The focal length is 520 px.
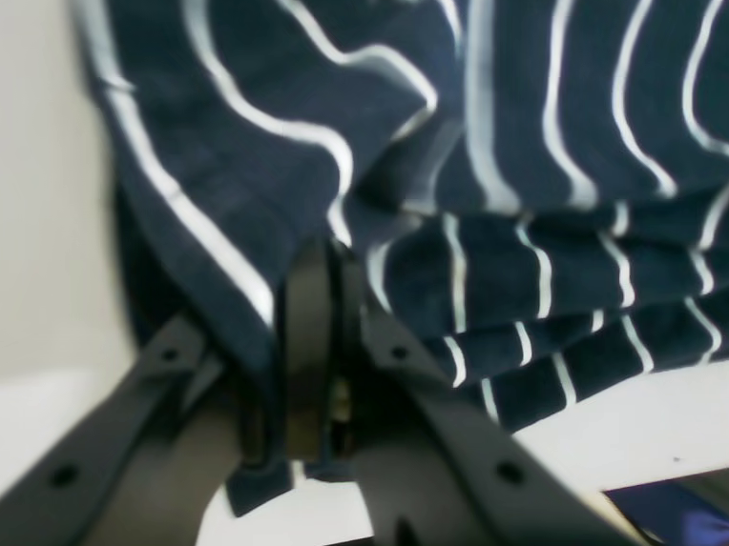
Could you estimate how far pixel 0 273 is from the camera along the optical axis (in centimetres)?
15.5

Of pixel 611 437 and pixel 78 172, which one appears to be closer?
pixel 78 172

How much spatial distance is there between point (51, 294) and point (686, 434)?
10.25 inches

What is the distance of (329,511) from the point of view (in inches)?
7.87

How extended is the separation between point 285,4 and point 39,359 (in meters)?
0.138

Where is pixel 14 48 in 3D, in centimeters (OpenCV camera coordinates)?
(-10.8, -7.0, 15.0)

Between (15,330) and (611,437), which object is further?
(611,437)

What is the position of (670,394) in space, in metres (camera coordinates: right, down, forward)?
(0.126, 0.052, 0.232)

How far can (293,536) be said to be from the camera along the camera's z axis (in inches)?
7.77

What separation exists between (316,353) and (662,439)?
0.200 metres

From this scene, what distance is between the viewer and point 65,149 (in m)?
0.158

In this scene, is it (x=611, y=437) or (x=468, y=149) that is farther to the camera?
(x=611, y=437)

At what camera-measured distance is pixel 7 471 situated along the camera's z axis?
0.165 metres

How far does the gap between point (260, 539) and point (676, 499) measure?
353 millimetres

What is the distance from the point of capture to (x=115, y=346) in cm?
17.1

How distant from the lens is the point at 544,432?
220 mm

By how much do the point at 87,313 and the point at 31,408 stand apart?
0.131ft

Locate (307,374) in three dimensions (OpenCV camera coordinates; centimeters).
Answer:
(-1.1, 1.9, 9.7)

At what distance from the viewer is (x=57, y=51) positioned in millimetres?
154

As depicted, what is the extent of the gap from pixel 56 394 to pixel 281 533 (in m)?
0.100

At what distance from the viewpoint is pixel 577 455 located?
0.737 feet
